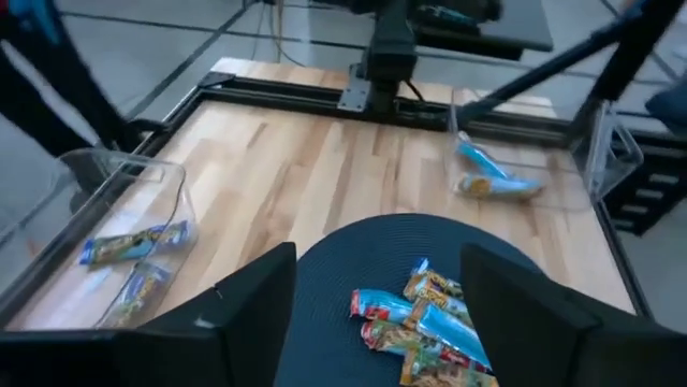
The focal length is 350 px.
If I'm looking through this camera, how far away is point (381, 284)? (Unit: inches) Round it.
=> 17
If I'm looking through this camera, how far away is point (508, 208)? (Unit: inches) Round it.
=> 21
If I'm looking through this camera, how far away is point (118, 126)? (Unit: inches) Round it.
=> 23
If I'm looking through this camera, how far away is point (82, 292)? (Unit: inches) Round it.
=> 16
